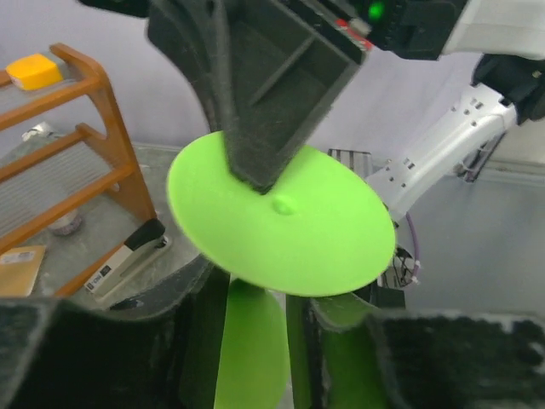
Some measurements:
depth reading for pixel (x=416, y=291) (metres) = 0.532
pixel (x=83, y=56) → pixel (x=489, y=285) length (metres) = 0.675
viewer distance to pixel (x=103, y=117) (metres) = 0.437
